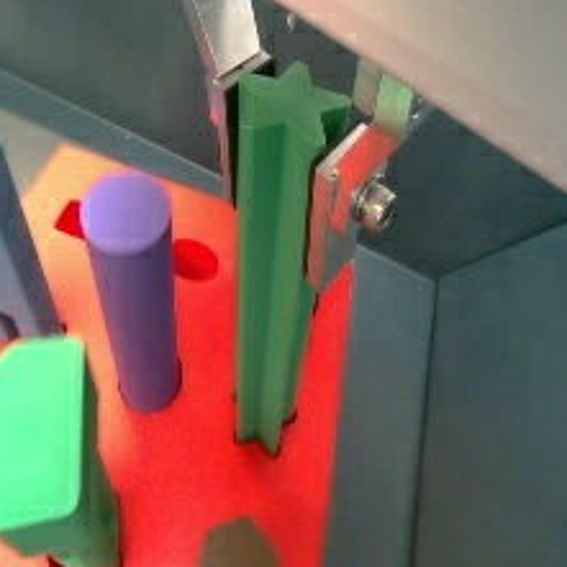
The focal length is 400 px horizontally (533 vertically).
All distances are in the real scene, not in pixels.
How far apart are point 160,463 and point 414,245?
25.9 centimetres

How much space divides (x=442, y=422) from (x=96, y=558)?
233 millimetres

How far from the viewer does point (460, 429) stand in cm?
27.6

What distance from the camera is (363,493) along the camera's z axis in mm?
266

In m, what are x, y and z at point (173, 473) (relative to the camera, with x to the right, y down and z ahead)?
(-0.057, 0.073, 0.202)

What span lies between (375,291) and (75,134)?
0.301 metres

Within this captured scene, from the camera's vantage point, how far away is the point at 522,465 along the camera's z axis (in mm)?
239

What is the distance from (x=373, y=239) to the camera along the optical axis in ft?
1.214

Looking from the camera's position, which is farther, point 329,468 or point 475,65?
point 329,468

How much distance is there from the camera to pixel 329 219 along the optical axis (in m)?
0.123

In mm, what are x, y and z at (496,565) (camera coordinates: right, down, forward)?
(117, 116, 219)

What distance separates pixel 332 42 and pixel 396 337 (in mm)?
181

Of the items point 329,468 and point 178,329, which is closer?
point 329,468

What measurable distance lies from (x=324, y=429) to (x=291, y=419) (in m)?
0.023

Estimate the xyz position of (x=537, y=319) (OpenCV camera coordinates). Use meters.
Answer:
(0.177, 0.019, 0.283)

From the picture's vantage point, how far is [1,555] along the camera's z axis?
17.0 centimetres

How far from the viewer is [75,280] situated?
24.3cm

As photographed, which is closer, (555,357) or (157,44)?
(555,357)

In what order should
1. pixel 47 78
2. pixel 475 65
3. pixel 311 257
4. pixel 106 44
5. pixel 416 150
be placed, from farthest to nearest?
pixel 47 78, pixel 106 44, pixel 416 150, pixel 311 257, pixel 475 65

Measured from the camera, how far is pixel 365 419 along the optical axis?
293mm

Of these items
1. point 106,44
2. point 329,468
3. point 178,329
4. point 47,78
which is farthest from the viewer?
point 47,78

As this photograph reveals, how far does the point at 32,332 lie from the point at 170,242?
0.338 feet

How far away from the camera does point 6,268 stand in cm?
17.2
